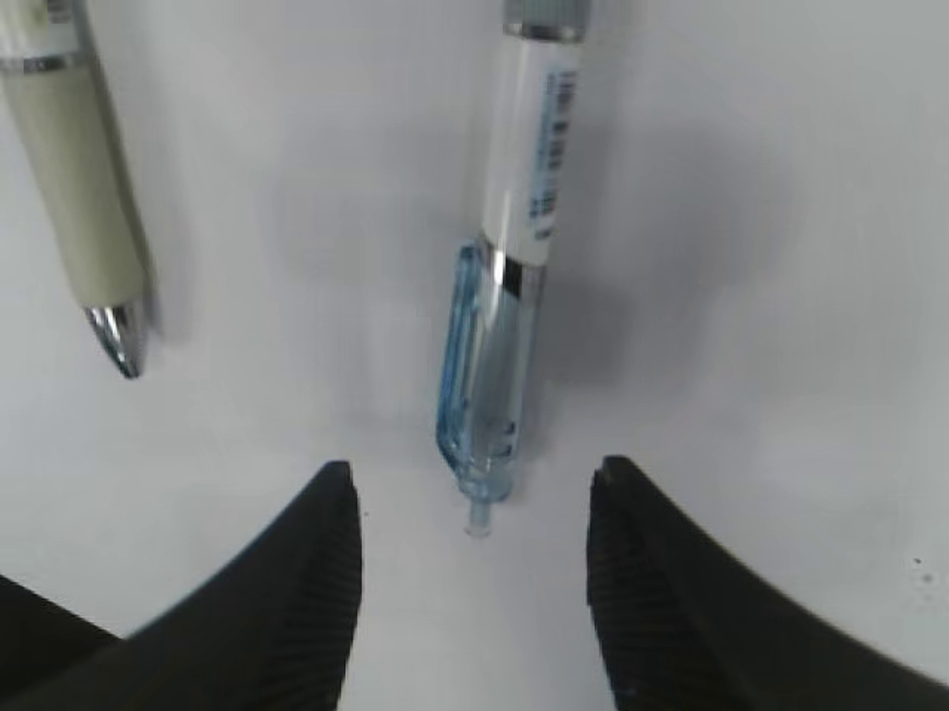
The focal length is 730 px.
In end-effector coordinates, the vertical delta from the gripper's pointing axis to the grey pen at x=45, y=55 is 2.6in up.
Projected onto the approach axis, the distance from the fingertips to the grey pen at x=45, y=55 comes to 0.6in.
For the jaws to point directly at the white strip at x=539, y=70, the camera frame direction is up.
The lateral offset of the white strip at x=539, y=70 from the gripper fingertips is 0.4in to the right.
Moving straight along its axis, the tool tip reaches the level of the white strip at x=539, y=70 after 0.4in.
